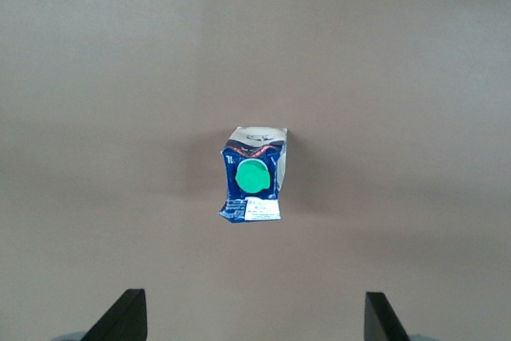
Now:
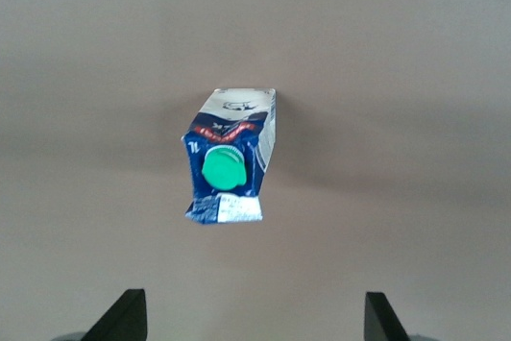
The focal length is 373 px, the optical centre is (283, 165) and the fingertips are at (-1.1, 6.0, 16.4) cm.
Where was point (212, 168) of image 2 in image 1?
[244, 175]
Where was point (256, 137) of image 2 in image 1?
[278, 153]
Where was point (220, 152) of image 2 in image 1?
[250, 163]
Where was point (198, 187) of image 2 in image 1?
[231, 191]
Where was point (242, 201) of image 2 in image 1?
[265, 203]
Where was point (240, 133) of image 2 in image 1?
[265, 151]
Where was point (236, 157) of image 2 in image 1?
[263, 166]
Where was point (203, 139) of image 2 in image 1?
[236, 154]
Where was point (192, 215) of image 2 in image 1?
[224, 213]
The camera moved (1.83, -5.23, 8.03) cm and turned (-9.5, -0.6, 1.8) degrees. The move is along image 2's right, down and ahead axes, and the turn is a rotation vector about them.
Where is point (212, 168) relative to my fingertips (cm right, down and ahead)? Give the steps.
Same point in image 1: (244, 175)
Lens distortion: small
With the camera's turn undone = (244, 175) rotated by (9.5, 0.6, -1.8) degrees = (247, 114)
Shift in y = 114 - 168 = -54 px
Pixels from centre = 114 - 165 = -51 px
Depth = (focal length * move down - pixels from centre * move ahead) / shift = (373 * (-5.23) - (-51) * 8.03) / (-54) = (-1950.79 - (-409.53)) / (-54) = -1541.26 / (-54) = 28.5 cm
Right of the camera = (x - centre x) * depth / focal length = (212 - 283) * 28.5 / 373 = -5.4 cm
Down from the camera = (y - centre y) * depth / focal length = (168 - 165) * 28.5 / 373 = 0.2 cm
From the fingertips = (right, down, depth) - fingertips = (-5.4, 0.2, 28.5) - (-1.1, 6.0, 16.4) = (-4.3, -5.8, 12.1) cm
Would closing now pinch that exact spot? no
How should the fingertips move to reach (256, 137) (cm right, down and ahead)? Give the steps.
Same point in image 1: (278, 153)
Lens distortion: small
With the camera's turn undone = (278, 153) rotated by (9.5, 0.6, -1.8) degrees = (280, 90)
Shift in y = 90 - 137 = -47 px
Pixels from centre = 90 - 165 = -75 px
Depth = (focal length * move down - pixels from centre * move ahead) / shift = (373 * (-5.23) - (-75) * 8.03) / (-47) = (-1950.79 - (-602.25)) / (-47) = -1348.54 / (-47) = 28.7 cm
Right of the camera = (x - centre x) * depth / focal length = (256 - 283) * 28.7 / 373 = -2.1 cm
Down from the camera = (y - centre y) * depth / focal length = (137 - 165) * 28.7 / 373 = -2.2 cm
From the fingertips = (right, down, depth) - fingertips = (-2.1, -2.2, 28.7) - (-1.1, 6.0, 16.4) = (-1.0, -8.2, 12.3) cm
Would closing now pinch that exact spot? no
